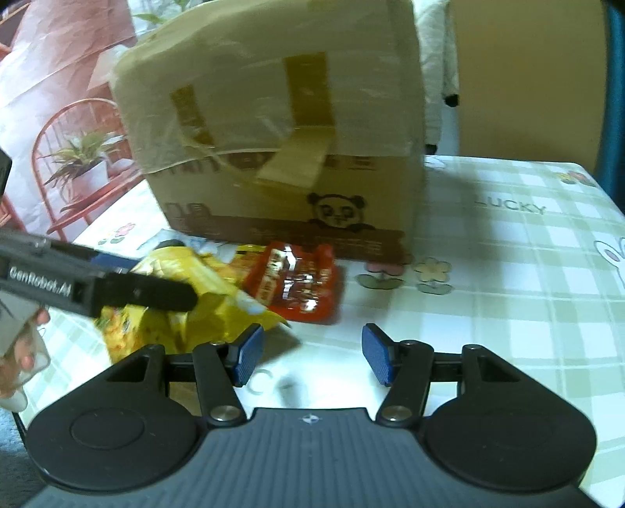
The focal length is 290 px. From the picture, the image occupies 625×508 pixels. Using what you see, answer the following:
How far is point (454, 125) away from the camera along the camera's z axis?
25.90 inches

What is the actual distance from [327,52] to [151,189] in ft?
0.81

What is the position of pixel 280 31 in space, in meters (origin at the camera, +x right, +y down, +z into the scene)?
(-0.016, -0.131, 0.131)

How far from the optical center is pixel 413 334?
6.98 inches

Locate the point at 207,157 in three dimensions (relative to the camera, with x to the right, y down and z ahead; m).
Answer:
(-0.084, -0.083, 0.223)

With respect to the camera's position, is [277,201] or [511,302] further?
[277,201]

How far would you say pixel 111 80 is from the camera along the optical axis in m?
0.20

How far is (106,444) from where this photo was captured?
0.123ft

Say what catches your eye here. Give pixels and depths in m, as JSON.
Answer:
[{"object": "cardboard box", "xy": [274, 136], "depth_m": 0.187}, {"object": "crumpled yellow bag", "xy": [202, 308], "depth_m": 0.153}, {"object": "potted plant", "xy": [78, 156], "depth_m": 0.701}]

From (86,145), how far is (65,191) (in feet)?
0.55

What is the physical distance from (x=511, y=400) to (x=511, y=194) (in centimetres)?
29.9

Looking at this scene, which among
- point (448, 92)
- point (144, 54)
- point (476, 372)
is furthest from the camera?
point (448, 92)

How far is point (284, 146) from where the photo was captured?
161mm

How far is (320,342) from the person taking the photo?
19.1cm

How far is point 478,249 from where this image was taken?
21.8cm

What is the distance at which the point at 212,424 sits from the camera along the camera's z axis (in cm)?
5.3

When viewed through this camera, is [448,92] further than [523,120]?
Yes

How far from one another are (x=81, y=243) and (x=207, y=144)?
39.6 centimetres
